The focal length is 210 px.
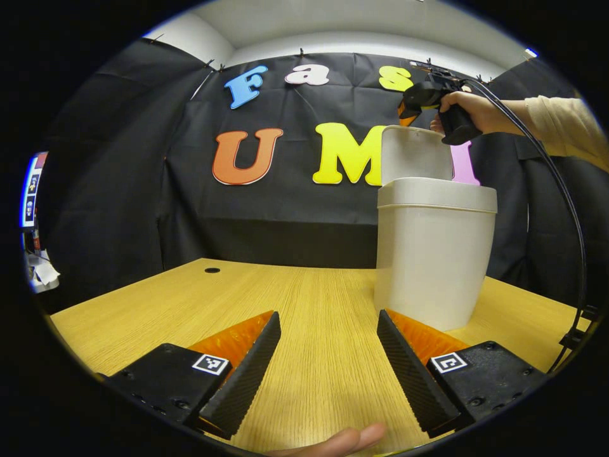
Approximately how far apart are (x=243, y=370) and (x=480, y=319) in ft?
1.410

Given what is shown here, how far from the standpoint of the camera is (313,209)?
70.3 cm

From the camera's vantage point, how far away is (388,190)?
29.5cm

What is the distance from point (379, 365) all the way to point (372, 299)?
0.757ft

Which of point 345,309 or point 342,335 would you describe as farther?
point 345,309

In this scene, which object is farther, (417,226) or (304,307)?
(304,307)

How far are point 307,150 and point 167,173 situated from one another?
61.8 cm

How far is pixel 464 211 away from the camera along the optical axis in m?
0.218

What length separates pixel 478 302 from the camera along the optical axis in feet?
1.037

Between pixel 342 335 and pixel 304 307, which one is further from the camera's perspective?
pixel 304 307

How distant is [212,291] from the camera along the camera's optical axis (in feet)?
1.383

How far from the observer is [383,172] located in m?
0.407

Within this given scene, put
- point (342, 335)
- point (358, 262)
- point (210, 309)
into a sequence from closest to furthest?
point (342, 335), point (210, 309), point (358, 262)

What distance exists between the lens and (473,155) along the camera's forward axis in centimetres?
61.4

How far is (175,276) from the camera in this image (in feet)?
1.551

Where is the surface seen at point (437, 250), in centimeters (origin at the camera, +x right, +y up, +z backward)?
(18.2, -3.4, -23.4)

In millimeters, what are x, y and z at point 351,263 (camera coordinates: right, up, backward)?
(164, -138, -687)

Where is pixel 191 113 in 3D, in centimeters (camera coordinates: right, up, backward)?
(-57.7, 62.9, -72.8)

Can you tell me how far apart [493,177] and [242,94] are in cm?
123.7

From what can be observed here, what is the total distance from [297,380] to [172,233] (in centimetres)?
80.0

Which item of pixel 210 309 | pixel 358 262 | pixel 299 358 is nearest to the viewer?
pixel 299 358

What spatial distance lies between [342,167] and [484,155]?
2.281 ft

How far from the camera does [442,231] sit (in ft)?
0.754
